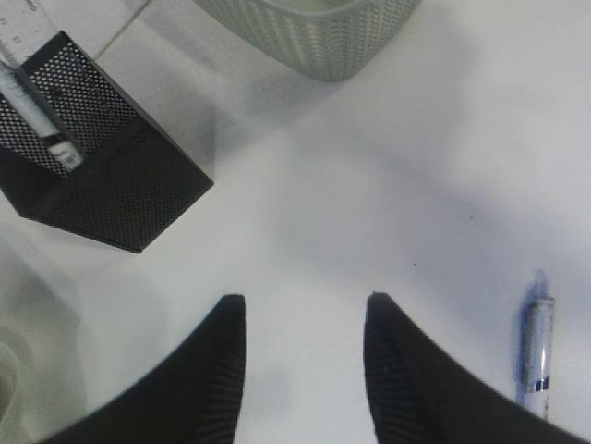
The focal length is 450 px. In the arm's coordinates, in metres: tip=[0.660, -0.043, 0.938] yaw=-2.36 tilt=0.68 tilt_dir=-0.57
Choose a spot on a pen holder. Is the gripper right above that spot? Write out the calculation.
Pen holder: pixel (136, 182)
Spot straight below the gripper: (346, 337)
Gap right in the picture ≈ -0.108 m
Gap up in the picture ≈ 0.079 m
Picture right, in the arm's axes = (cos(yaw), sin(yaw)) = (cos(-2.36), sin(-2.36)) = (-0.710, -0.704)
Picture up, in the arm's axes = (-sin(yaw), cos(yaw)) = (0.704, -0.710)
Move = gap right * picture right + gap up * picture up = -0.108 * (-0.710, -0.704) + 0.079 * (0.704, -0.710) = (0.132, 0.020) m
Target = tip + move = (0.660, -0.043) + (0.132, 0.020) = (0.792, -0.023) m
Distance to move = sqrt(0.132^2 + 0.020^2) = 0.134 m
Lined up (within 0.02 m)? 0.134 >= 0.02, so no
